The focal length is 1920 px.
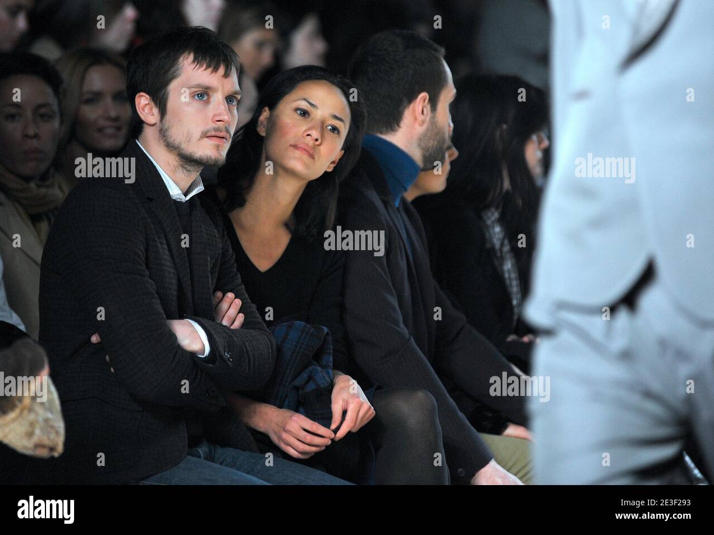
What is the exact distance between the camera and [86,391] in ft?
13.1

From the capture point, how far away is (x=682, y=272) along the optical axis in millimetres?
2936

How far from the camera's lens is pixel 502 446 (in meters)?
5.39

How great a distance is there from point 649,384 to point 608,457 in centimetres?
13

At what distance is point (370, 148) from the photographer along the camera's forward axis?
5.59m

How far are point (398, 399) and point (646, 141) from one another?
71.7 inches

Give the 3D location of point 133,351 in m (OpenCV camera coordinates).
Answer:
(-0.44, 0.17, 3.83)

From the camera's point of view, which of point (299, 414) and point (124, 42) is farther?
point (124, 42)

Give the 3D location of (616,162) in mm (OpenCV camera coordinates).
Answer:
(404, -163, 2991)

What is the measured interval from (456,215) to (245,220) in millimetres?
1055

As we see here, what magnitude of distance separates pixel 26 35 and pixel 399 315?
1898 mm

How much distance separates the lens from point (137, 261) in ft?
12.9

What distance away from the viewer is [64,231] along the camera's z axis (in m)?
4.01

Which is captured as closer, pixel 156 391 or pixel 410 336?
pixel 156 391

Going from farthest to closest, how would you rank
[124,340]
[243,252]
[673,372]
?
[243,252], [124,340], [673,372]

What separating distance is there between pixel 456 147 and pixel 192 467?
2083mm

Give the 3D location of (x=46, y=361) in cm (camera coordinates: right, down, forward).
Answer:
(-65, 20, 403)

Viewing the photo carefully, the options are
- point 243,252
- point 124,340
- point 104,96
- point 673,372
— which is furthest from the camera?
point 104,96

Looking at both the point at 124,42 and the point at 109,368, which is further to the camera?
the point at 124,42

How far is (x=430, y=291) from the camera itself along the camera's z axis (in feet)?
17.8

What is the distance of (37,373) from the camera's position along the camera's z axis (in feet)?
13.2

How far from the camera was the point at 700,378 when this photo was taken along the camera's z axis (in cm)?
291

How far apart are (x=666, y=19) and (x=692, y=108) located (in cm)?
14
